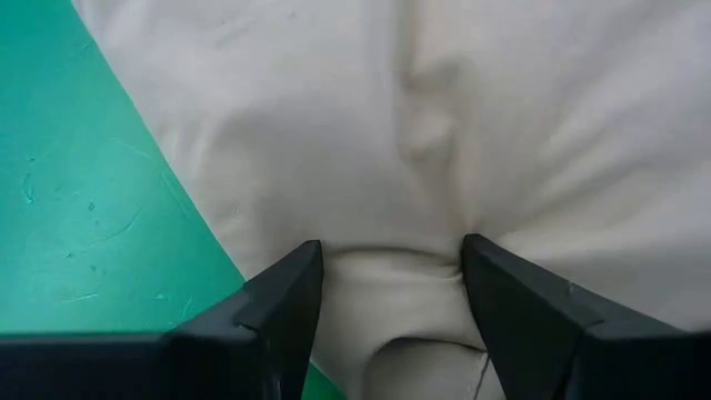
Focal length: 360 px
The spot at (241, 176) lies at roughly 4.4in from the camera.
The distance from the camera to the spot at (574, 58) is 4.3in.
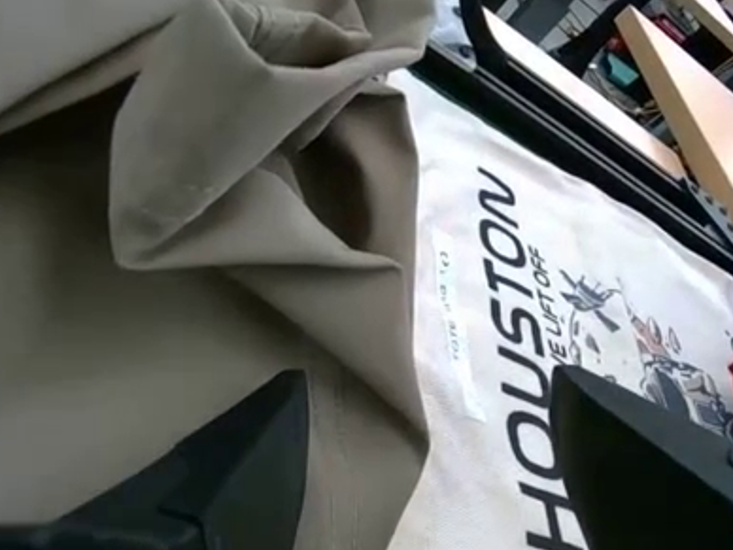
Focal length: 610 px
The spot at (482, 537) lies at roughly 8.0in from the camera.
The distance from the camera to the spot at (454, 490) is 8.2in.
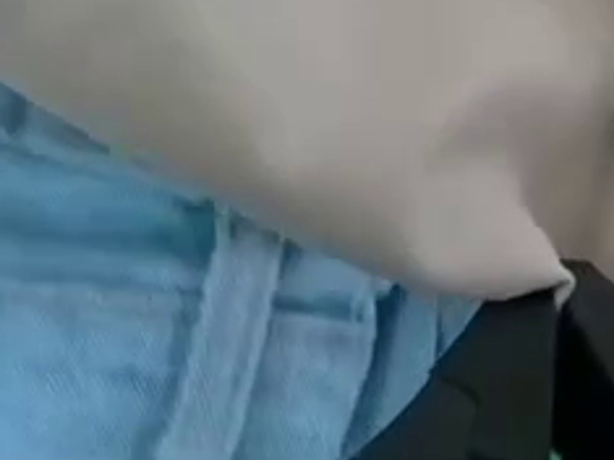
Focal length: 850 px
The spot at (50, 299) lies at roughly 6.6in from the camera.
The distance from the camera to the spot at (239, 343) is 6.9in.
